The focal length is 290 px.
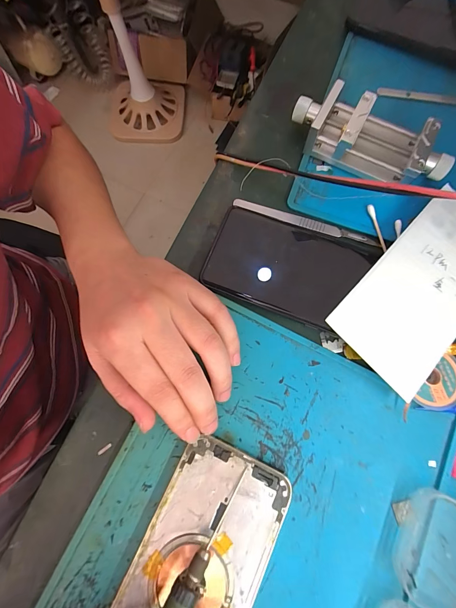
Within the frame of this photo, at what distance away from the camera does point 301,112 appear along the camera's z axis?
0.806 feet

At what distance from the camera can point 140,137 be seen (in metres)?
1.133

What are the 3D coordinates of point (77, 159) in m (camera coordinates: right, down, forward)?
(-0.153, -0.150, 0.292)

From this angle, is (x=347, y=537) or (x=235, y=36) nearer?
(x=347, y=537)

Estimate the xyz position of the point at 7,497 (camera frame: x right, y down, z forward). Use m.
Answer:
(-0.320, 0.278, 0.454)

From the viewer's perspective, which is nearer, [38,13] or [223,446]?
[223,446]

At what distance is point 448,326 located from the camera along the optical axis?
0.215 m

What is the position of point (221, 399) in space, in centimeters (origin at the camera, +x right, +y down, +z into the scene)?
(-0.4, 6.6, 21.3)

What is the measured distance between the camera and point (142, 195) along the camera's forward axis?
3.533ft

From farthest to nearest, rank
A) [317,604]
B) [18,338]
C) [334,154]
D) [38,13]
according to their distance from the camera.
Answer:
[38,13], [18,338], [334,154], [317,604]

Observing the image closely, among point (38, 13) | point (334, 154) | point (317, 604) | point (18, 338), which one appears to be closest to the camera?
point (317, 604)

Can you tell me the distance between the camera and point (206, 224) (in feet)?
0.825

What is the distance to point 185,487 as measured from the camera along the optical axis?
207mm

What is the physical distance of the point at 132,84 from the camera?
1.053 metres

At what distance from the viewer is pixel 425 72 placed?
271 millimetres

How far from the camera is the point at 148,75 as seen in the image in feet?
3.759

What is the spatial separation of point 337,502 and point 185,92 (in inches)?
56.07

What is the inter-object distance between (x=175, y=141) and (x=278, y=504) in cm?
125.5

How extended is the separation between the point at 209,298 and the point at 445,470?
0.204m

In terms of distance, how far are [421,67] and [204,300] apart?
32.6 centimetres

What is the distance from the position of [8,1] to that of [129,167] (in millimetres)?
634

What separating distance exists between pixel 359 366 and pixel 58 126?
1.201ft

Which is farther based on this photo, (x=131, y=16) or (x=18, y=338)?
(x=131, y=16)
